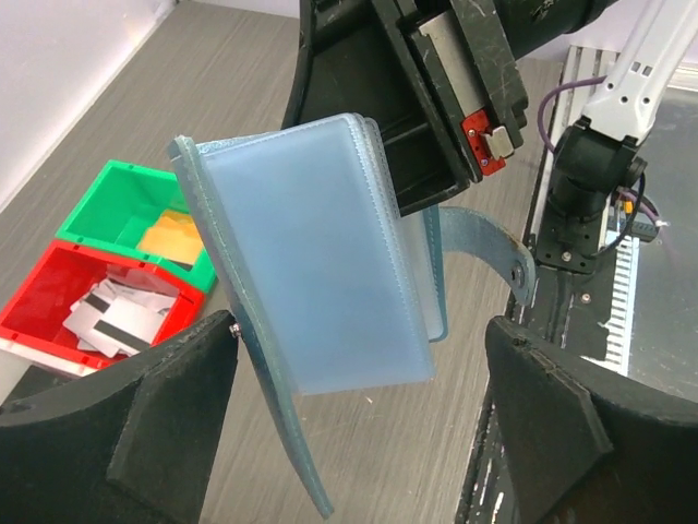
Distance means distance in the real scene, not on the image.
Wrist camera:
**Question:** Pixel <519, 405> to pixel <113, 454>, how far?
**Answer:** The distance is about 0.087 m.

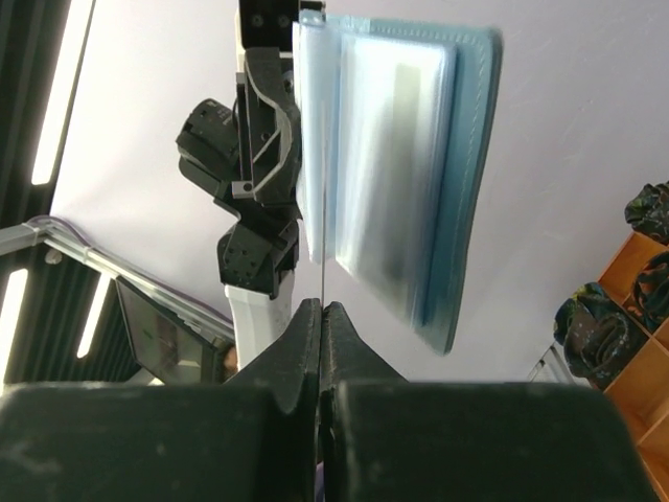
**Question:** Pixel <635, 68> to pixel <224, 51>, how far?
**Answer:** The distance is about 0.589 m.

